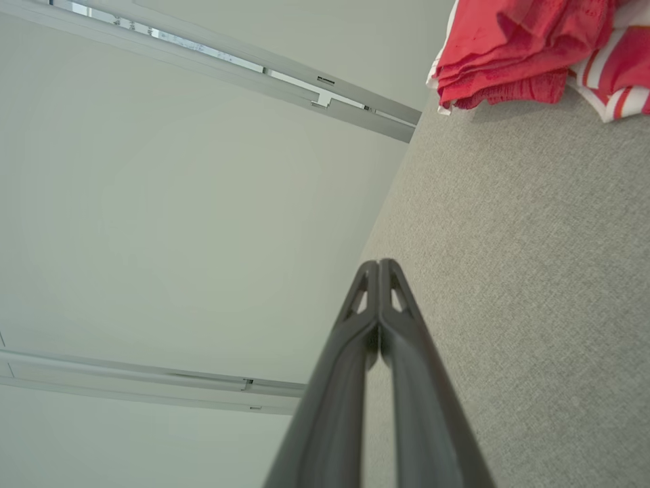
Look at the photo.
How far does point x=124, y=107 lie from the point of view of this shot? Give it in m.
0.748 m
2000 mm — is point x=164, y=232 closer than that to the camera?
Yes
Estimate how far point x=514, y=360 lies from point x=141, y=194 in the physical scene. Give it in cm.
89.5 cm
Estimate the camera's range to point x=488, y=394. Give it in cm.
19.6 cm
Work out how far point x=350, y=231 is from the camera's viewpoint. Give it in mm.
900 mm
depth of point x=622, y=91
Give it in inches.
5.4 in
